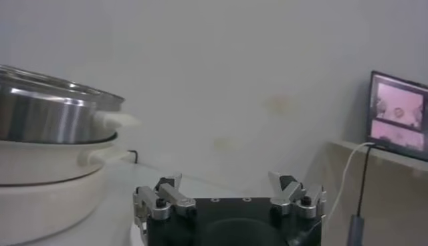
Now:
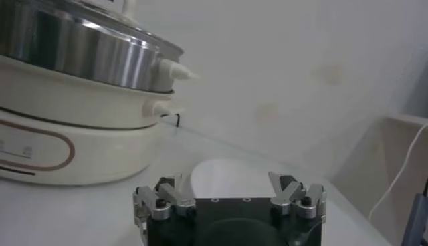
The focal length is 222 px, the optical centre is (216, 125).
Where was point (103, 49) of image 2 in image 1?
[34, 111]
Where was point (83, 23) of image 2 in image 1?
[12, 91]
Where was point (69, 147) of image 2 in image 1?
out of view
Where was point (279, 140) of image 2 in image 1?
[236, 168]
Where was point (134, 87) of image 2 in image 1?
[71, 142]
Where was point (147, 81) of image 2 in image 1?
[85, 133]
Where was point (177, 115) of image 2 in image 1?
[134, 152]
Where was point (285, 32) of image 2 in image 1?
[234, 70]
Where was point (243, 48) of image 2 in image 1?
[197, 85]
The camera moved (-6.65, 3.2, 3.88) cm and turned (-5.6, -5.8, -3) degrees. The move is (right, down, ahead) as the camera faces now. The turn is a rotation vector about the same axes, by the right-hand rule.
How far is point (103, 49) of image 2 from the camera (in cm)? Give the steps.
In image 1: (34, 111)
Lens distortion: small
Corrected for the turn = (34, 111) rotated by (5.6, 5.8, 3) degrees = (68, 82)
Disparity in x = 68 − 103 = -35 px
Pixels from centre = 68 − 216 = -148 px
Depth = (focal length × move right − pixels from centre × move ahead) / disparity = (222 × (-6.65) − (-148) × 3.88) / (-35) = (-1476.3 − (-574.24)) / (-35) = -902.06 / (-35) = 25.8 cm
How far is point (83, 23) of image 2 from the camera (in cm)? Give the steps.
In image 1: (12, 91)
Lens distortion: small
Corrected for the turn = (12, 91) rotated by (5.6, 5.8, 3) degrees = (49, 63)
Disparity in y = 63 − 23 = 40 px
Pixels from centre = 63 − 125 = -62 px
Depth = (focal length × move down − pixels from centre × move ahead) / disparity = (222 × 3.2 − (-62) × 3.88) / 40 = (710.4 − (-240.56)) / 40 = 950.96 / 40 = 23.8 cm
